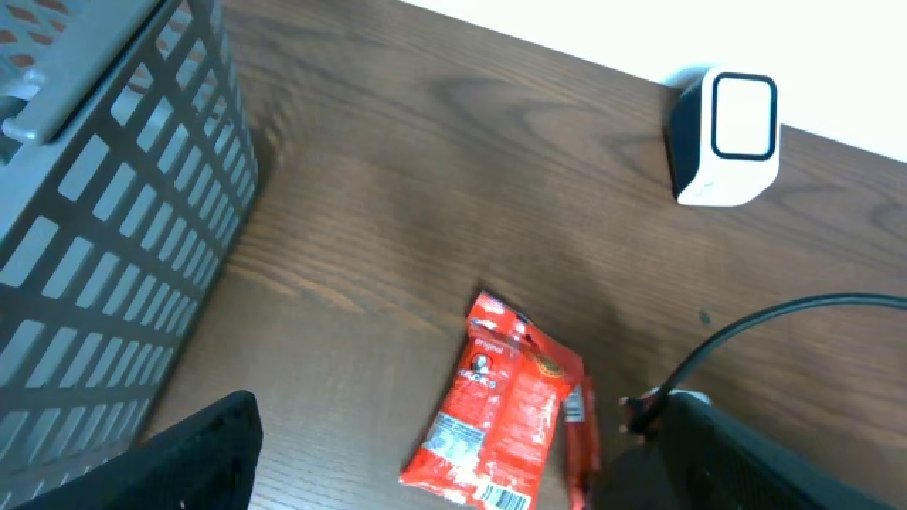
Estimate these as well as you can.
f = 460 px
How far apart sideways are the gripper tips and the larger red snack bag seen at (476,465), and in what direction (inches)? 0.6 in to the right
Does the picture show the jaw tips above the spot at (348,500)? yes
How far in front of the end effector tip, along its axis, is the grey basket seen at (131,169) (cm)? about 12.7 cm
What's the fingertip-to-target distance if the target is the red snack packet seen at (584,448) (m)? about 0.344 m
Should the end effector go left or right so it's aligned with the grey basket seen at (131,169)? left
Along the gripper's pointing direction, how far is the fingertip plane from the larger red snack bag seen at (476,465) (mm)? about 179 mm
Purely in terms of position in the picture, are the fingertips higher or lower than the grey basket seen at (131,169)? lower
